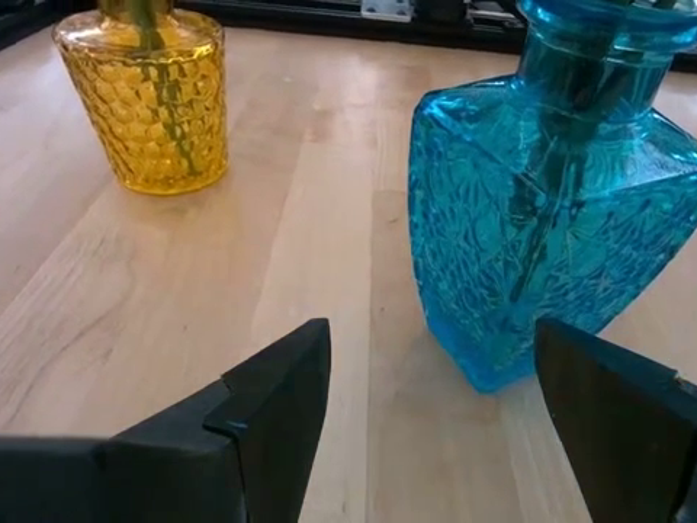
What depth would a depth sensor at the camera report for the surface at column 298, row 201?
approx. 10.3 inches
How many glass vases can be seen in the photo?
There are two glass vases.
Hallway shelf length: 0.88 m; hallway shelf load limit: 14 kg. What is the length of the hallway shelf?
The hallway shelf is 0.88 m long.
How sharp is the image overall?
Slightly soft and blurry
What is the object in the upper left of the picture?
It is a yellow textured glass vase with a green stem in it.
